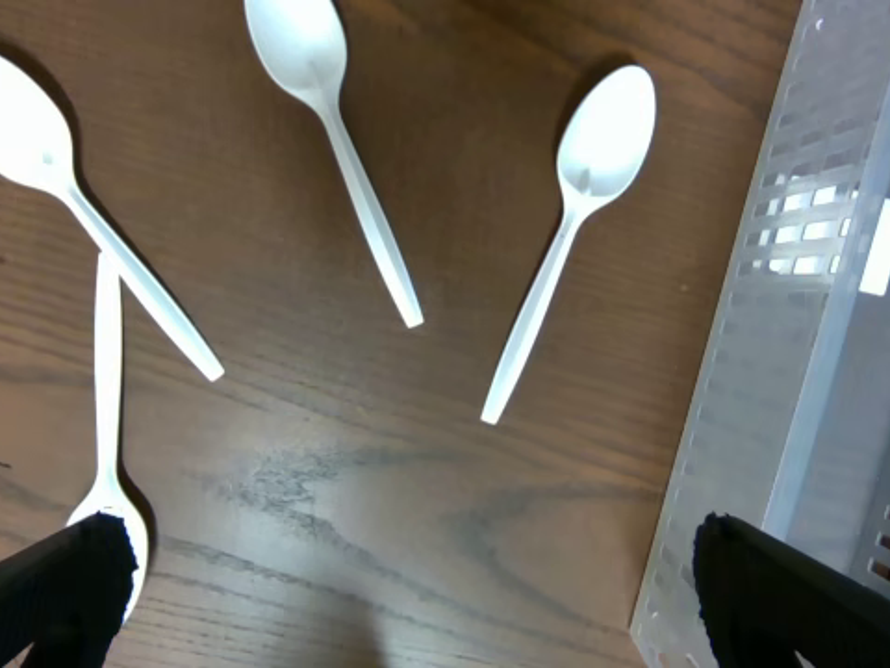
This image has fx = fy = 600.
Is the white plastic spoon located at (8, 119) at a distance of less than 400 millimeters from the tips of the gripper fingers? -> Yes
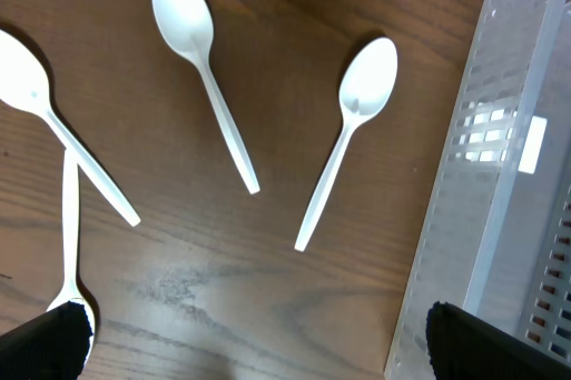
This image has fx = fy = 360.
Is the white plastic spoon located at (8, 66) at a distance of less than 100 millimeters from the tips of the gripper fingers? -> No
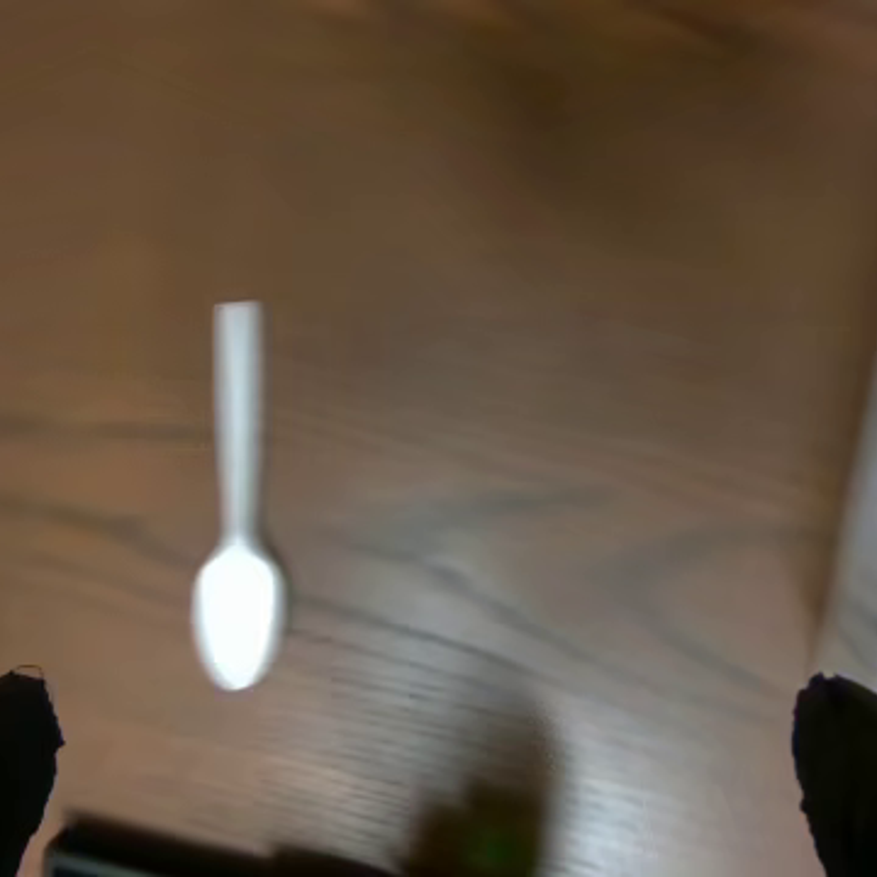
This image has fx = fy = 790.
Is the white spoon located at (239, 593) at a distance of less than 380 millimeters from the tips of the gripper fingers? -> Yes
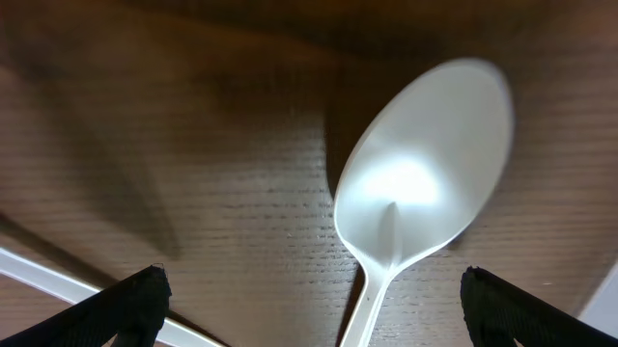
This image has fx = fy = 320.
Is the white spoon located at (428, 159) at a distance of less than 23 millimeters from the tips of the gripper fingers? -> No
